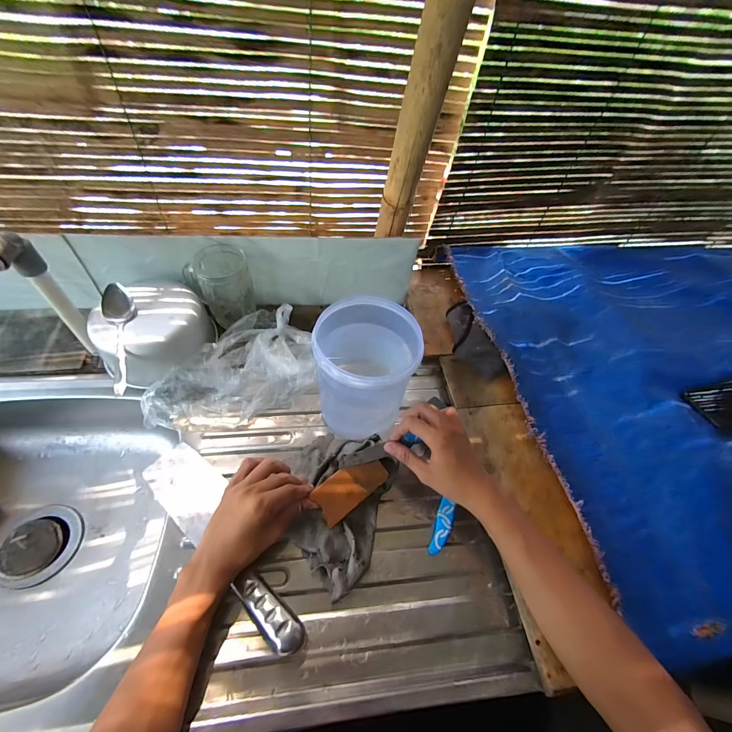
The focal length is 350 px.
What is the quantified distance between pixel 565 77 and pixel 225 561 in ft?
2.501

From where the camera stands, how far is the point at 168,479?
46.1cm

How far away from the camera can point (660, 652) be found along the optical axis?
1.263ft

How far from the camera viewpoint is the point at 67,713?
0.326 meters

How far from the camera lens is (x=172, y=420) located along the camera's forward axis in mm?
509

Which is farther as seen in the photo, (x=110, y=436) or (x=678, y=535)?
(x=110, y=436)

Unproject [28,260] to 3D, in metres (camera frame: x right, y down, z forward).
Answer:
(-0.387, -0.121, 0.405)

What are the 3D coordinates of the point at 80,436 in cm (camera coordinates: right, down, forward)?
(-47.9, 11.8, 59.2)

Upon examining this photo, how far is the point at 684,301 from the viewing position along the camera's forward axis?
26.48 inches

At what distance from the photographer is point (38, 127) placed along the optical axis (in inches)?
20.13

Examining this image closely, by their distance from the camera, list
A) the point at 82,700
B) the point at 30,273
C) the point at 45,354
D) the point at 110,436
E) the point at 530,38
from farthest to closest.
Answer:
the point at 110,436
the point at 45,354
the point at 530,38
the point at 30,273
the point at 82,700

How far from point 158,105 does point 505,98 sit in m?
0.502

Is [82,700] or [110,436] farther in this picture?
[110,436]

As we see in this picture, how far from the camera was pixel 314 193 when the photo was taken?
0.631 meters

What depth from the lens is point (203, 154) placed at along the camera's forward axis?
55.9 centimetres

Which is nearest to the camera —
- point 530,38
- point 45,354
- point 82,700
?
point 82,700

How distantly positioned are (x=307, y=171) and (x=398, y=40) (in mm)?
219

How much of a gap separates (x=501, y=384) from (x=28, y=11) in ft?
2.570

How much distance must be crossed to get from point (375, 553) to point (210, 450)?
261 millimetres

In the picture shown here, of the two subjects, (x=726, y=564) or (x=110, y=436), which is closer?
(x=726, y=564)

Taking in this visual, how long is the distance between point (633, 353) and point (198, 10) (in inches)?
30.27

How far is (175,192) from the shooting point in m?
0.607

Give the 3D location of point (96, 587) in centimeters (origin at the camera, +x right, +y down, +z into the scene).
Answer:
(-36.4, 30.0, 47.7)
